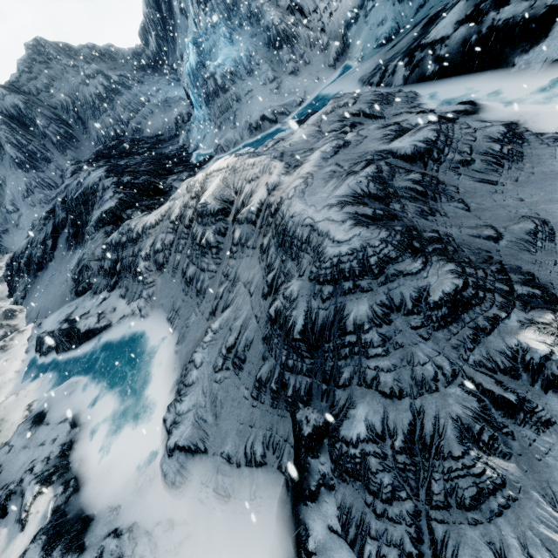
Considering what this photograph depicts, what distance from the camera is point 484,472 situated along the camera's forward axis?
2.04 metres

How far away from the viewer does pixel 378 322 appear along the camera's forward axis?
8.54 feet

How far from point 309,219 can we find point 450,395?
2289mm

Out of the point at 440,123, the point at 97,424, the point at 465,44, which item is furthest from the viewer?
the point at 465,44

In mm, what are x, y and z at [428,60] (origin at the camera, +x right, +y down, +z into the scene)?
(3911, -5712, 7297)

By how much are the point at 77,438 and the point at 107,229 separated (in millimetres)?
7683

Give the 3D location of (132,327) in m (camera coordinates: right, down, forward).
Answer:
(-3.91, 1.29, 7.42)

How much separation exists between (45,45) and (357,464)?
40399 millimetres

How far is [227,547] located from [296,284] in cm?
302

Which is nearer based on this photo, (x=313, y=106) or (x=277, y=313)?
(x=277, y=313)

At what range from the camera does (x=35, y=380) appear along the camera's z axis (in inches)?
326

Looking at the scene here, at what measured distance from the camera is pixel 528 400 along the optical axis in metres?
2.12

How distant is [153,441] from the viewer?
4.63 meters

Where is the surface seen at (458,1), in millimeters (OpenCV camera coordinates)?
(4806, -7449, 7484)

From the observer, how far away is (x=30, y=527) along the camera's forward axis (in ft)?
14.3

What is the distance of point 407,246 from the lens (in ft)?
9.01

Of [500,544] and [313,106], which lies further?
[313,106]

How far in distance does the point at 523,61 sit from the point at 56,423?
12.3 metres

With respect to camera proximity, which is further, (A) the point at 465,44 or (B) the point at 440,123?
(A) the point at 465,44

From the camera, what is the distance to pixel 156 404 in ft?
16.9

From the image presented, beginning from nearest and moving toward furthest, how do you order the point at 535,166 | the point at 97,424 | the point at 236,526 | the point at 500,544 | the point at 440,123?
1. the point at 500,544
2. the point at 236,526
3. the point at 535,166
4. the point at 440,123
5. the point at 97,424

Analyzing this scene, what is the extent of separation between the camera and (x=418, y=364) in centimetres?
239

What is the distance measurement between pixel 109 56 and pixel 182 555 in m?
41.6
